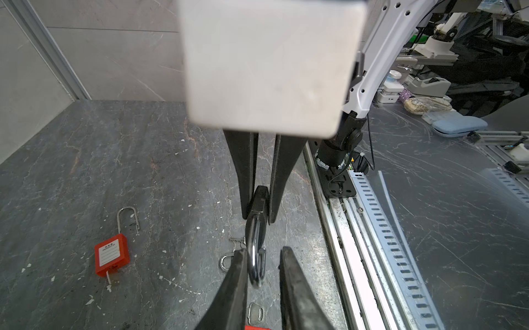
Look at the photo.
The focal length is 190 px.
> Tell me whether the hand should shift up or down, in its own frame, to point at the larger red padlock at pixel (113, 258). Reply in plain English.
For pointing at the larger red padlock at pixel (113, 258), the required vertical shift in the end effector's frame is down.
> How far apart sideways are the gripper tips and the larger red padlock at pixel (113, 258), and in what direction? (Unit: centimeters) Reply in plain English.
The off-center distance of the larger red padlock at pixel (113, 258) from the gripper centerline is 23.3 cm to the left.
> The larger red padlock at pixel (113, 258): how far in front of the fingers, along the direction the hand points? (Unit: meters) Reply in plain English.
In the pointing direction, the distance still to close between the jaws and the larger red padlock at pixel (113, 258) is 0.133 m.
